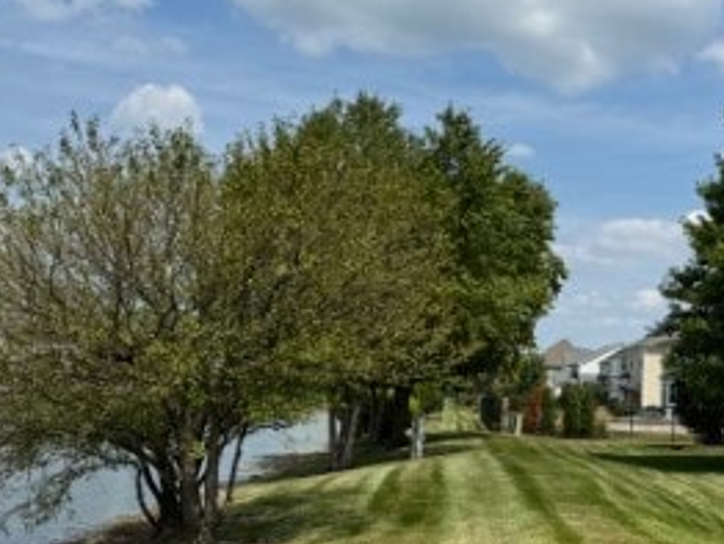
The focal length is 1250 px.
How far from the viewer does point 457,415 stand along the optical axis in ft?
225

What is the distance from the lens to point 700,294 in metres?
33.3

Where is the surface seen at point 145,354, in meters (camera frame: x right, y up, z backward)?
(-3.18, -1.26, -19.07)

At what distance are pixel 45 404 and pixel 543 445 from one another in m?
26.7

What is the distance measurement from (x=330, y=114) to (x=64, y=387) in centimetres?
2168

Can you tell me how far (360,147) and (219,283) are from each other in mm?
16610

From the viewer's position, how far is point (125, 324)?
19.9 meters

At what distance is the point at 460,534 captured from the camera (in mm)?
18050

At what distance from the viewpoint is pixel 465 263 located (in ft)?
137

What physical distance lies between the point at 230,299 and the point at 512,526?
18.7 ft

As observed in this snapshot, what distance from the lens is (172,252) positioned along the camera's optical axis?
65.2ft

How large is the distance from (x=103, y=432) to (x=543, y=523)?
7474 mm

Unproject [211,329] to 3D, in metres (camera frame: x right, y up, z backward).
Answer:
(-2.27, -0.91, -19.57)

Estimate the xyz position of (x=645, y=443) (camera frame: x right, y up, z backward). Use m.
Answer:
(11.19, -6.76, -48.41)

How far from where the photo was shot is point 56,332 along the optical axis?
1966 cm

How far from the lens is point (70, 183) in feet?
66.6

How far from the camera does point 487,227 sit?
41721 mm

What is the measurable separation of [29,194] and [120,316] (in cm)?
231
